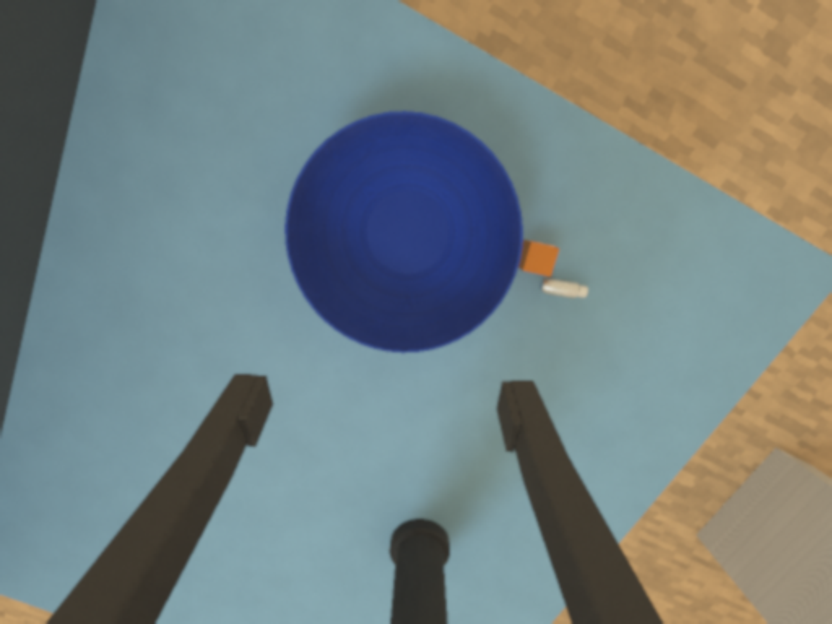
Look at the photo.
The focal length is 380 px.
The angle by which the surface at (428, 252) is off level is 0 degrees.
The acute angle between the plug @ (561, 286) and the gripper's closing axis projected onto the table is 8 degrees.
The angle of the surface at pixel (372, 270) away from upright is 56 degrees.
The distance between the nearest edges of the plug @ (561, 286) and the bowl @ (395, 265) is 8.0 cm.
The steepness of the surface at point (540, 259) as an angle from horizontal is 0 degrees.
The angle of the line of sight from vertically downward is 16 degrees.
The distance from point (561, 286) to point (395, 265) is 19.5 cm.
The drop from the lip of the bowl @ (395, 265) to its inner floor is 9.9 cm.
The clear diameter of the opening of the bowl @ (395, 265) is 21.2 cm.
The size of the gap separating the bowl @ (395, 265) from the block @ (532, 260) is 4.2 cm.
